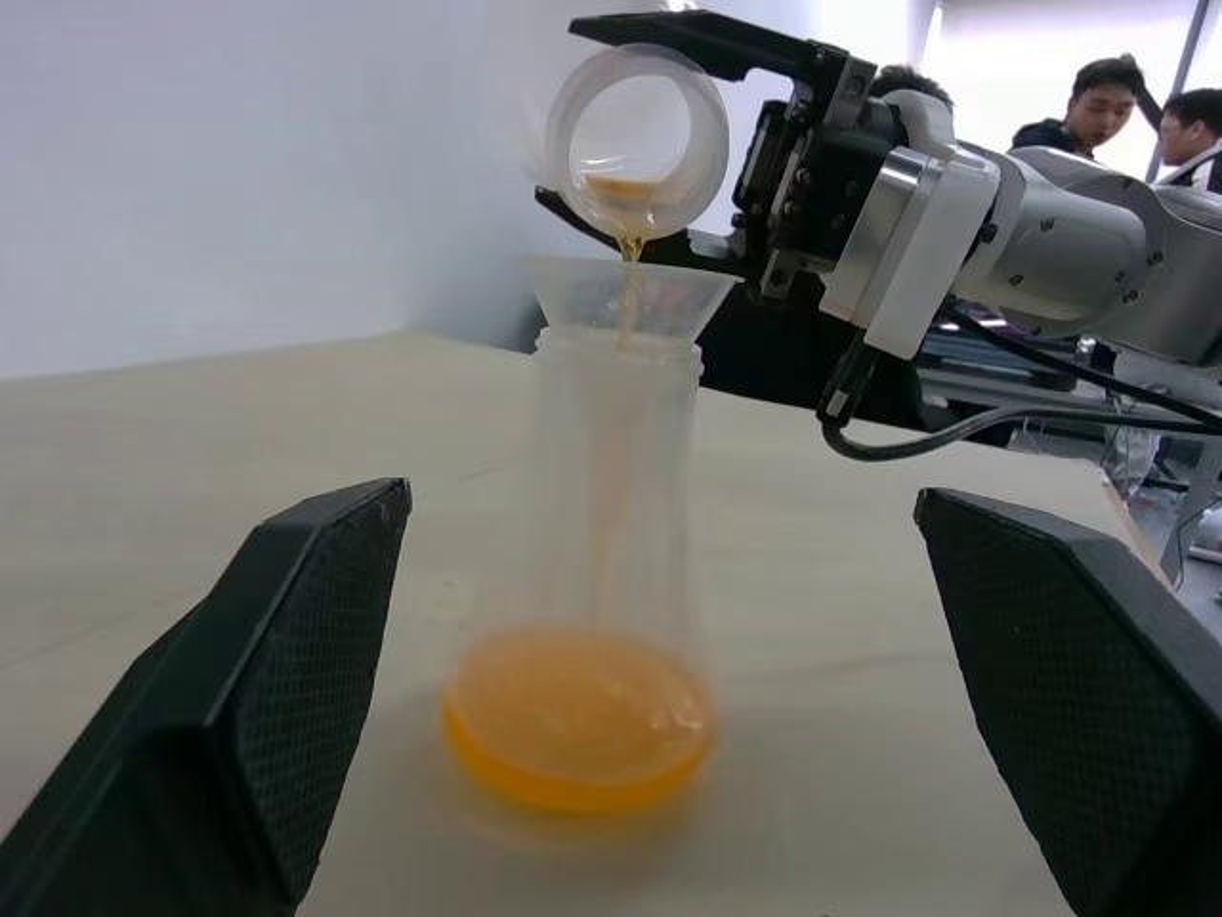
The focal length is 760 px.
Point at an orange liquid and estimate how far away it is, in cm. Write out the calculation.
Pixel: (548, 744)
Opposite edges: (443, 713), (710, 727)
Size in pixels = √((710 − 443)² + (727 − 713)²) = 267 px
Real size ≈ 9.0 cm
Depth = focal length × real size / size in pixels = 760 × 9.0 / 267 = 25.6 cm
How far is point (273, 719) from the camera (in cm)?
6.3
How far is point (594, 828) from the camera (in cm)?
22.2
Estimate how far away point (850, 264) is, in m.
0.216
